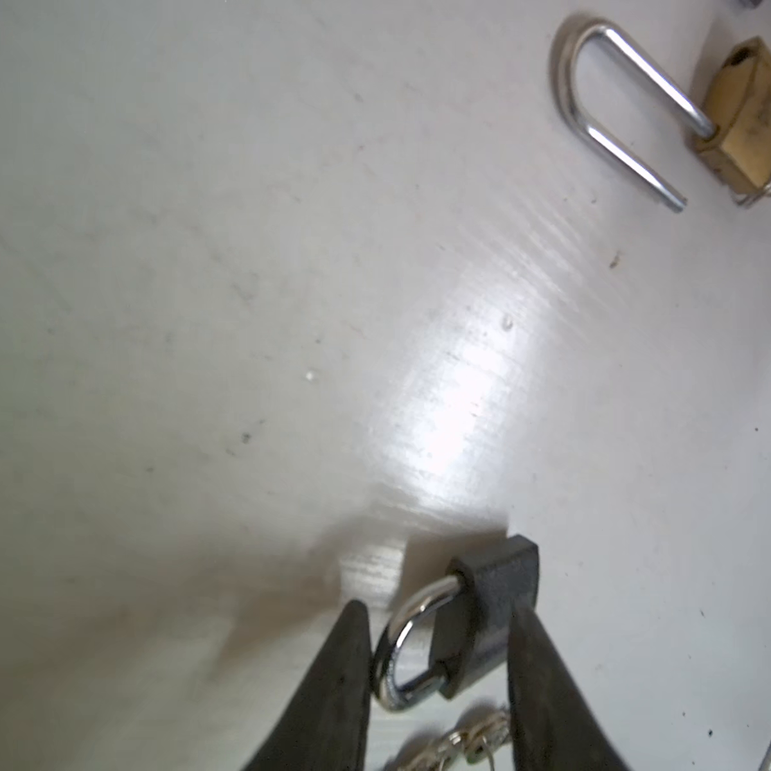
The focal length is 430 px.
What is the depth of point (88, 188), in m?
0.066
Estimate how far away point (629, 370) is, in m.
0.134
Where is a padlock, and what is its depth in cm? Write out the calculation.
Pixel: (489, 584)
Edges: (424, 587), (496, 666)
Span in the image = √((496 − 424)² + (666 − 587)²) = 107 px
Physical span ≈ 2.8 cm
Distance = focal length × physical span / span in the image = 430 × 2.8 / 107 = 11.3 cm
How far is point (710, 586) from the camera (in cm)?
19.1
